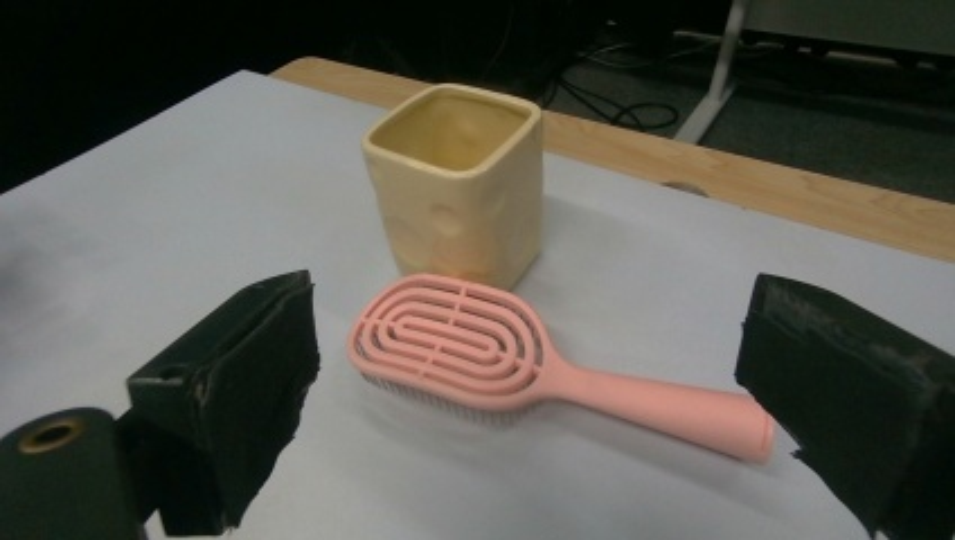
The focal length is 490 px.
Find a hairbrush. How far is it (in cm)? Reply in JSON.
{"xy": [496, 358], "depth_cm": 26.0}
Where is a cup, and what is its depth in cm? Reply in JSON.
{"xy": [462, 187], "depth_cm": 24.0}
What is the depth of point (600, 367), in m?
0.282
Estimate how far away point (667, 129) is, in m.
1.548
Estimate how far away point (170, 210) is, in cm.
42.7
